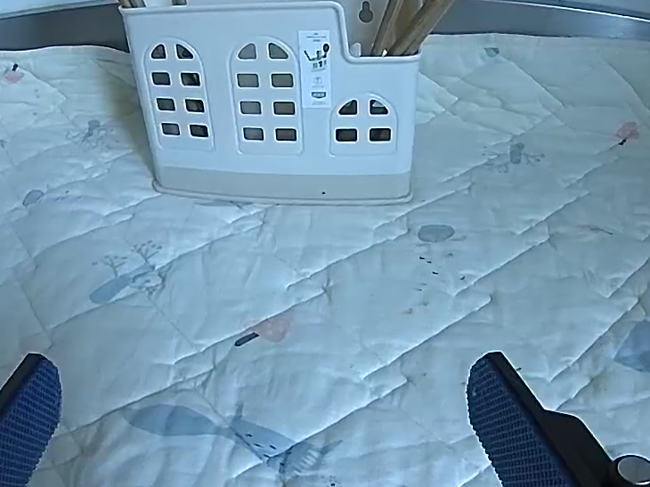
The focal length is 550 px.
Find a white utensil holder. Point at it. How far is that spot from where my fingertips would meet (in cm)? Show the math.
Where the fingertips would meet: pixel (264, 361), depth: about 12.9 cm
White utensil holder: pixel (259, 93), depth: about 34.7 cm
Ahead = object depth - fingertip depth = 34.7 - 12.9 = 21.8 cm
Right of the fingertips: about -0.1 cm
Down from the fingertips: about -11.2 cm
Total distance = sqrt(ahead^2 + right^2 + down^2) = sqrt(21.8^2 + (-0.1)^2 + (-11.2)^2) = 24.5 cm
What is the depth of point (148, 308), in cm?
31.0
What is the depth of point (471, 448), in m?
0.22
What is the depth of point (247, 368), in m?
0.27
